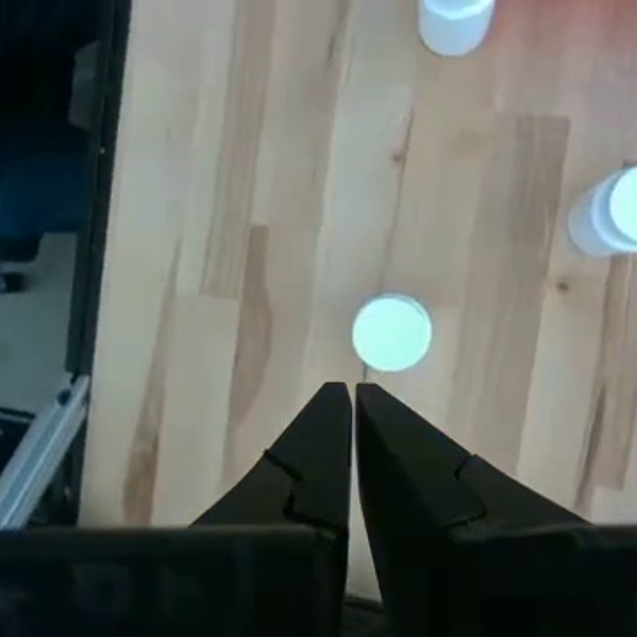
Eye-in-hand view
(1) How far should you strafe to line up with the cap near (450, 32)?
Solution: Right: 0.064 metres.
(2) Would the cap near (450, 32) remain out ahead of the end effector after it moves 0.1 metres forward? Reply YES or NO.
Solution: YES.
(3) As seen by the hand camera, should the hand move up or down to line up on the cap near (450, 32)?
Solution: Up.
